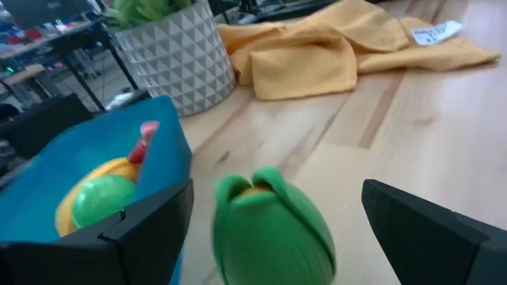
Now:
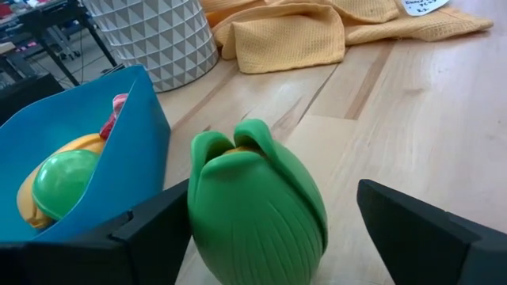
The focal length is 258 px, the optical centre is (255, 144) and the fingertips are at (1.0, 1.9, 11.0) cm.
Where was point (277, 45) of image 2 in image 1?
[292, 73]
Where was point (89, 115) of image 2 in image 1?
[118, 139]
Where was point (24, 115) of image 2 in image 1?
[63, 140]
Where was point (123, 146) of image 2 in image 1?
[152, 171]
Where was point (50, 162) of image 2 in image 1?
[87, 187]
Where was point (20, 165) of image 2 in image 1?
[58, 186]
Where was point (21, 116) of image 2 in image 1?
[60, 142]
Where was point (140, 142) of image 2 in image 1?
[167, 168]
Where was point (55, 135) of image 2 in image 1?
[87, 159]
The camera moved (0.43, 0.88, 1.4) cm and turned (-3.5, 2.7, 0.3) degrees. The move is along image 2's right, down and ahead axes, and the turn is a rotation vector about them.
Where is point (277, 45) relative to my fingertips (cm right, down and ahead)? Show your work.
Same point in image 1: (292, 73)
Lens distortion: small
Corrected for the turn = (292, 73) rotated by (3.5, -2.7, -0.3) degrees = (280, 56)
Parallax in y = 56 - 45 = 11 px
Pixels from centre = 56 - 144 = -88 px
Depth = (focal length * move down - pixels from centre * move ahead) / parallax = (258 * 0.88 - (-88) * 1.4) / 11 = (227.04 - (-123.2)) / 11 = 350.24 / 11 = 31.8 cm
Right of the camera ≈ 2.7 cm
Down from the camera ≈ -12.4 cm
From the fingertips = (right, down, depth) - fingertips = (2.7, -12.4, 31.8) - (1.0, 1.9, 11.0) = (1.7, -14.3, 20.8) cm
Is that point where the fingertips would close? no
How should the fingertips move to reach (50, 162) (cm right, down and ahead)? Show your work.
Same point in image 1: (87, 187)
Lens distortion: small
Corrected for the turn = (87, 187) rotated by (3.5, -2.7, -0.3) degrees = (71, 173)
Parallax in x = 71 - 50 = 21 px
Pixels from centre = 71 - 255 = -184 px
Depth = (focal length * move right - pixels from centre * move ahead) / parallax = (258 * 0.43 - (-184) * 1.4) / 21 = (110.94 - (-257.6)) / 21 = 368.54 / 21 = 17.5 cm
Right of the camera ≈ -14.2 cm
Down from the camera ≈ 1.2 cm
From the fingertips = (right, down, depth) - fingertips = (-14.2, 1.2, 17.5) - (1.0, 1.9, 11.0) = (-15.2, -0.7, 6.5) cm
Is that point where the fingertips would close? no
